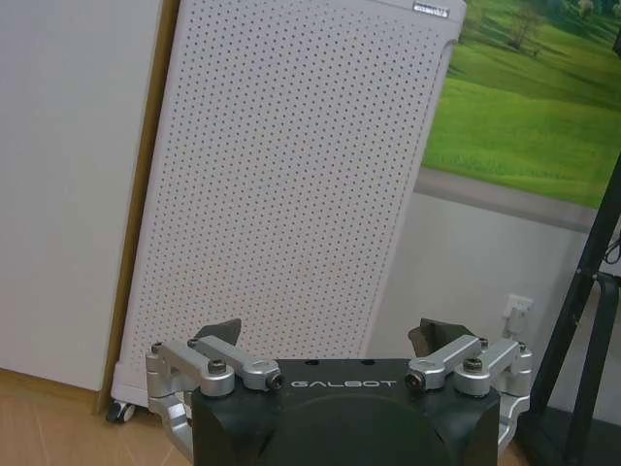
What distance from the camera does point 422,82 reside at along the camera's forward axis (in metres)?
0.747

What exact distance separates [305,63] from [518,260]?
0.976 metres

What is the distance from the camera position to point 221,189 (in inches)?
31.50

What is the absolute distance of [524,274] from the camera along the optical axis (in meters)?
1.281

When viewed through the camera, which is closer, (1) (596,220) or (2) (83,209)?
(2) (83,209)

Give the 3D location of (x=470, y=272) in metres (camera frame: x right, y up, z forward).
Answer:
(0.539, -0.118, 1.290)

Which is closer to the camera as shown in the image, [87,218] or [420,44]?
[420,44]

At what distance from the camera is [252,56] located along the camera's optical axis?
2.475 ft

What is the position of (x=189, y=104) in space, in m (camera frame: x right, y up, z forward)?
(-0.246, 0.271, 0.775)

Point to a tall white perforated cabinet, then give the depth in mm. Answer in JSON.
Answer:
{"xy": [291, 183], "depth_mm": 791}

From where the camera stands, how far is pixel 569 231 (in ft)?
4.103

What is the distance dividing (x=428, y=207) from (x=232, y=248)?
72.1 centimetres

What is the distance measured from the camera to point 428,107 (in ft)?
2.488

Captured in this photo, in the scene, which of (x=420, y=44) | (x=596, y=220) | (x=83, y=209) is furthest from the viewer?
(x=596, y=220)

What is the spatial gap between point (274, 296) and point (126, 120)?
18.62 inches

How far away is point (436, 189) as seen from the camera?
1251 millimetres

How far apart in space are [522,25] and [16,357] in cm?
163.8

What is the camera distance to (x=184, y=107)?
776mm
